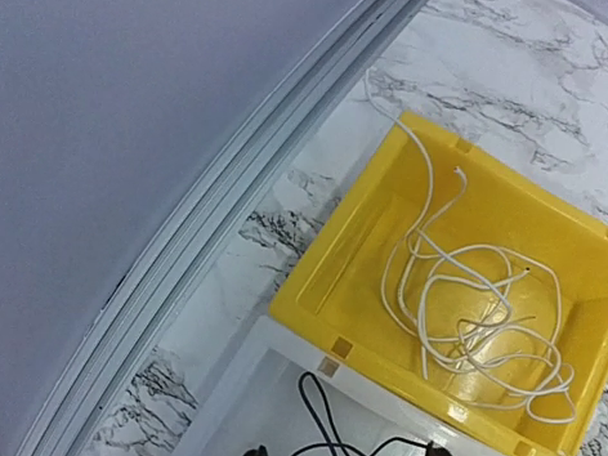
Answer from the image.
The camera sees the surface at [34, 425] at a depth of 27.4 centimeters.
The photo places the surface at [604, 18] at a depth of 32.9 centimeters.
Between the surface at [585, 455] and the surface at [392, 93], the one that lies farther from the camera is the surface at [392, 93].
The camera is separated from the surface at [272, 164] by 30.8 centimeters.
